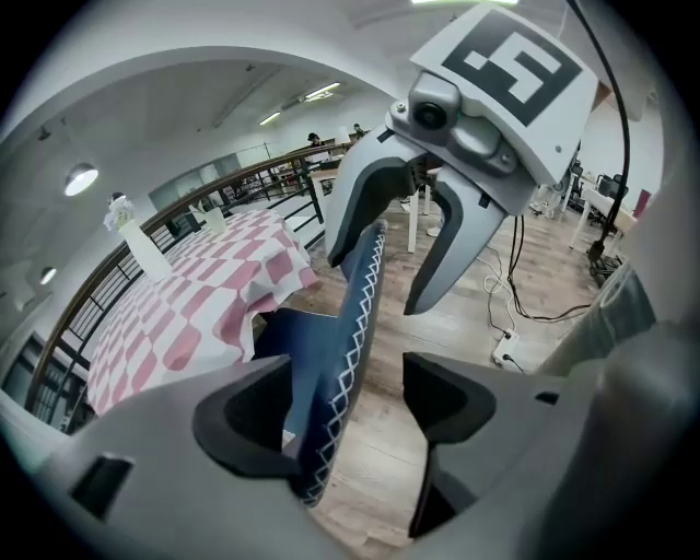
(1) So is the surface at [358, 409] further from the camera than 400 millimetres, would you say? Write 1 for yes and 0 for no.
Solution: 1
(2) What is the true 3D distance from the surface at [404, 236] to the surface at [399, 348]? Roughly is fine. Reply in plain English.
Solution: Approximately 1179 millimetres.
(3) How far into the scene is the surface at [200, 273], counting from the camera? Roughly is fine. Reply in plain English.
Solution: Close to 343 millimetres.
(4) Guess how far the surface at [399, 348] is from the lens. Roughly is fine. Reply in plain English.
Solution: I'd estimate 860 millimetres.
